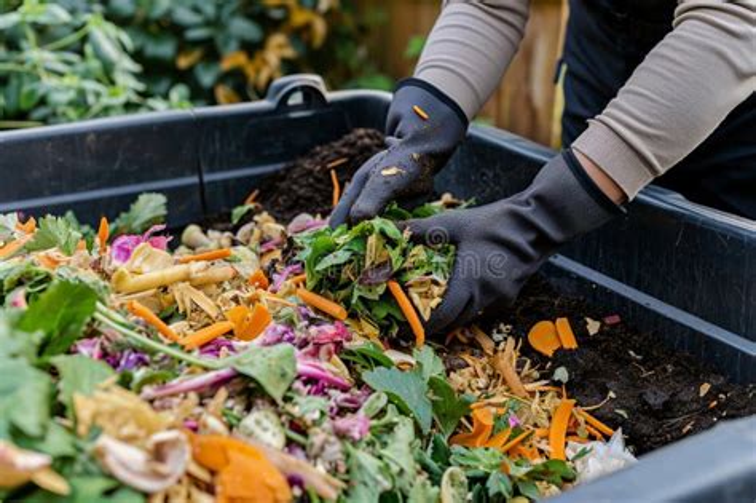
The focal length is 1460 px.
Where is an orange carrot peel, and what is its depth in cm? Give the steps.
Position in the image: (409, 313)
Edges: (391, 280), (423, 344)
Span in the image = sqrt((423 - 391)^2 + (344 - 280)^2) = 72 px
Real span: about 7.1 cm
Distance = focal length * real span / span in the image = 1460 * 7.1 / 72 = 144.0 cm
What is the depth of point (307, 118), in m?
1.931
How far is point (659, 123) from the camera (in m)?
1.426
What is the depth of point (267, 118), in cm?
189.8
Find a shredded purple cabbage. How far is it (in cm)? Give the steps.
Position in the image: (190, 384)
Edges: (142, 395), (235, 372)
Span in the image = sqrt((235 - 142)^2 + (395 - 372)^2) = 96 px
Real span: about 8.0 cm
Distance = focal length * real span / span in the image = 1460 * 8.0 / 96 = 121.7 cm
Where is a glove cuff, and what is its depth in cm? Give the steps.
Position in the image: (434, 95)
Edges: (402, 79), (468, 120)
Span in the image = sqrt((468 - 402)^2 + (120 - 79)^2) = 78 px
Real span: about 8.8 cm
Distance = focal length * real span / span in the image = 1460 * 8.8 / 78 = 164.7 cm
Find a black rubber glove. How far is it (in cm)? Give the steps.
Position in the image: (511, 238)
Edges: (426, 324), (592, 181)
Span in the image = sqrt((592 - 426)^2 + (324 - 181)^2) = 219 px
Real span: about 22.1 cm
Distance = focal length * real span / span in the image = 1460 * 22.1 / 219 = 147.3 cm
